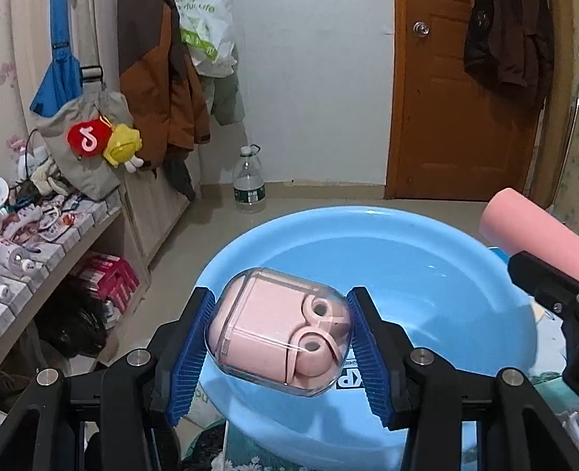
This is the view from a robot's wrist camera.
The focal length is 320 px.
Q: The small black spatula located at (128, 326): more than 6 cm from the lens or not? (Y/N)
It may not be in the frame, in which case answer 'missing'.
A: missing
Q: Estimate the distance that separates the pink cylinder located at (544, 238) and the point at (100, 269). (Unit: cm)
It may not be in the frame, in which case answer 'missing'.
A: 105.5
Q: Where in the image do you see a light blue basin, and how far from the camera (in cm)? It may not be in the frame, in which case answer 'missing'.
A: (433, 286), 29.3 cm
